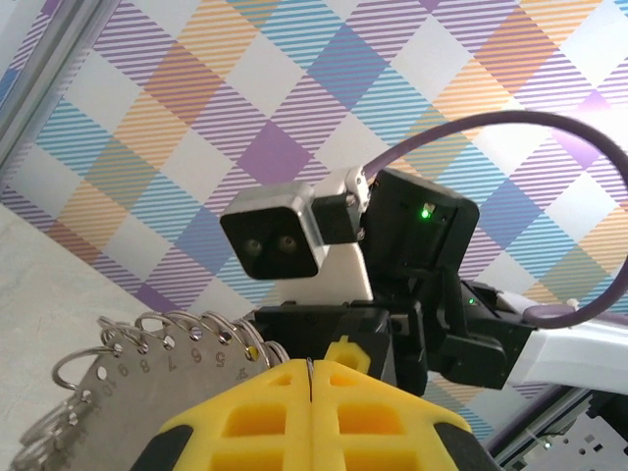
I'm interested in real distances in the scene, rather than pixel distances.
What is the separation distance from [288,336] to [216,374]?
3.9cm

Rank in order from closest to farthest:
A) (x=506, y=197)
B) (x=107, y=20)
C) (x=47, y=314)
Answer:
(x=47, y=314), (x=107, y=20), (x=506, y=197)

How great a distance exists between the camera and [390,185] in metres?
0.240

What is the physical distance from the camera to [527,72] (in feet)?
1.880

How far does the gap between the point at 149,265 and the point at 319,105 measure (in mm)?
389

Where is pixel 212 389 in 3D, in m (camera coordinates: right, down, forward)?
(-0.043, 0.069, 0.174)

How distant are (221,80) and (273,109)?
0.289 ft

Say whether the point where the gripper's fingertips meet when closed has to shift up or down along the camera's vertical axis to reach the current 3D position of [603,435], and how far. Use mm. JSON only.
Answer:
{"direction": "down", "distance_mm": 154}

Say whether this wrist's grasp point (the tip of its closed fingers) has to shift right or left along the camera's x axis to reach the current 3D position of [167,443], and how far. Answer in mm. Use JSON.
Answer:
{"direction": "left", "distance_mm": 23}

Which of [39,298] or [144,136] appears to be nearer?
[39,298]

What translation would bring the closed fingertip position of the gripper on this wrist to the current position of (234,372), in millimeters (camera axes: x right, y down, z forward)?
(-34, 26, 79)

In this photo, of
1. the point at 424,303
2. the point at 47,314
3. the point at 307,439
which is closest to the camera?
the point at 307,439

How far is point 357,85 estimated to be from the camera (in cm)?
58.1

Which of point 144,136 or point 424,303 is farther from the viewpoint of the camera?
point 144,136

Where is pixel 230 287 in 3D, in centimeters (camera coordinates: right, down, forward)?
(-13.6, 8.9, 67.2)

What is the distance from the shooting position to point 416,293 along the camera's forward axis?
25.9 cm

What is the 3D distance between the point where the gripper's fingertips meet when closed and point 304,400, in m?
0.022

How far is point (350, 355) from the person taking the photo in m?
0.153

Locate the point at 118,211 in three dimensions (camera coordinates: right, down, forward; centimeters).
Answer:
(-31.5, -4.2, 63.4)

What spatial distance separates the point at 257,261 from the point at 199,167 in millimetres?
471

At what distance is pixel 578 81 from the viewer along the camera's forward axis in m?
0.577

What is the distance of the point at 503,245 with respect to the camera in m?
0.652

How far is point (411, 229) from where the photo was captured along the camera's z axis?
0.778 ft

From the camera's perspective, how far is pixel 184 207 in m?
0.633

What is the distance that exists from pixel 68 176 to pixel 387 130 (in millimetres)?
516

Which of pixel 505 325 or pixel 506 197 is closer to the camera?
pixel 505 325

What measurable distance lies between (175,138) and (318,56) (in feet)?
0.832
